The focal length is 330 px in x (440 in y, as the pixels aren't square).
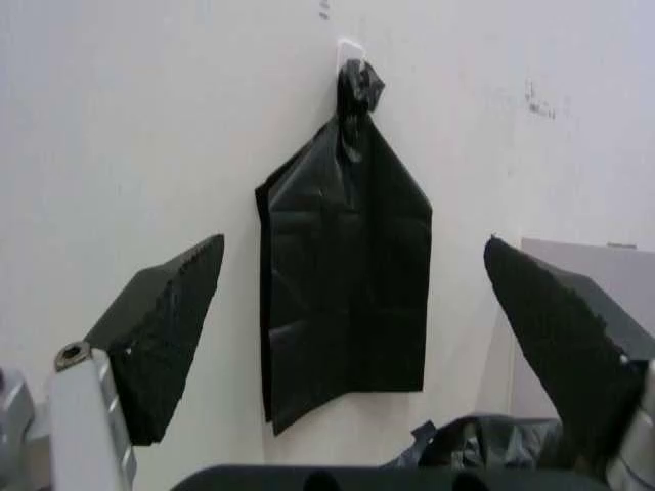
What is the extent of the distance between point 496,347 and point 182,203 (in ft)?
2.37

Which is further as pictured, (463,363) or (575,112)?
(575,112)

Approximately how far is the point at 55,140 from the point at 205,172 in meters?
0.16

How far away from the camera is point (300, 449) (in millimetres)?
547

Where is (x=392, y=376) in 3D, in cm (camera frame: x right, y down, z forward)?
(11.6, 17.0, 58.6)

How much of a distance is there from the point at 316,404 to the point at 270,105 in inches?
13.76

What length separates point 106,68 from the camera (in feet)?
1.25

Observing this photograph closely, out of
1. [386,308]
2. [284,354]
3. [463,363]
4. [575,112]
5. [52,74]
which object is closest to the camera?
[52,74]

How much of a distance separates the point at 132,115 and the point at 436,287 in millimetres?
565

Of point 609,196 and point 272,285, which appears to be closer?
point 272,285

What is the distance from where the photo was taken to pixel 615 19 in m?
0.96

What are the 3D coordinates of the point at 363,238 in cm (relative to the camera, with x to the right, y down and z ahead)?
(6.1, -1.2, 54.6)

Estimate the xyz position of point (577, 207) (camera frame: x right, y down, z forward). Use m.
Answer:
(0.700, -0.087, 0.923)

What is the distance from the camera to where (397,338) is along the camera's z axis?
58.3 centimetres

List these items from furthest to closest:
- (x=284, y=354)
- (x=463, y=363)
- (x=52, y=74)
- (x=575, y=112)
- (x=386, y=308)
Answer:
(x=575, y=112), (x=463, y=363), (x=386, y=308), (x=284, y=354), (x=52, y=74)

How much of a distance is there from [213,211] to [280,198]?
0.09 meters

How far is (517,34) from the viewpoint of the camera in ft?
2.46

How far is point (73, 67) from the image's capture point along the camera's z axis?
1.201 feet

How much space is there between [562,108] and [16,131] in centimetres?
108.3

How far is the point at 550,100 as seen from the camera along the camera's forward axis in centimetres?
83.0

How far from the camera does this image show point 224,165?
45.5cm

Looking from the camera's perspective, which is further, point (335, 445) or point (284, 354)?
point (335, 445)

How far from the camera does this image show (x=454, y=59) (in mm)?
659
